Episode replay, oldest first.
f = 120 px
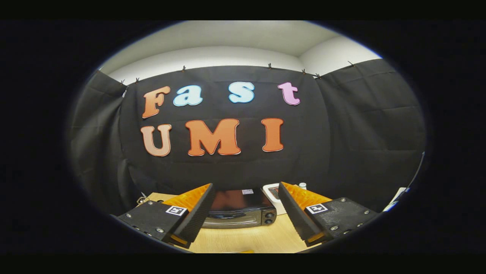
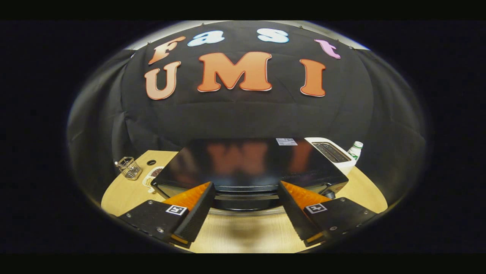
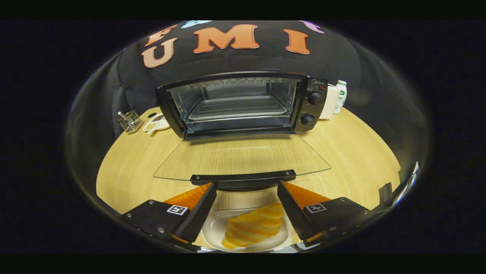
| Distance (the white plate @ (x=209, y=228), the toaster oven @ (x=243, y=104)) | 35.6 centimetres |
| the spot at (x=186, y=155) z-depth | 27.4 centimetres |
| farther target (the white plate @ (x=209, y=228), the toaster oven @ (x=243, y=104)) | the toaster oven |
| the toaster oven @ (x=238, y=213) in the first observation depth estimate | 43.4 centimetres |
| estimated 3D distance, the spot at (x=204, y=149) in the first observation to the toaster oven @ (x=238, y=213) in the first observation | 60.8 centimetres |
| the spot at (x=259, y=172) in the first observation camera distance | 95.7 centimetres |
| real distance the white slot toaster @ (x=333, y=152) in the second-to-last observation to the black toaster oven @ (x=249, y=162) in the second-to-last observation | 33.2 centimetres |
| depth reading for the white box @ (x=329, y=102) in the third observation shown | 32.7 centimetres |
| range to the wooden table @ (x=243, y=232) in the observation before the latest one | 22.4 centimetres |
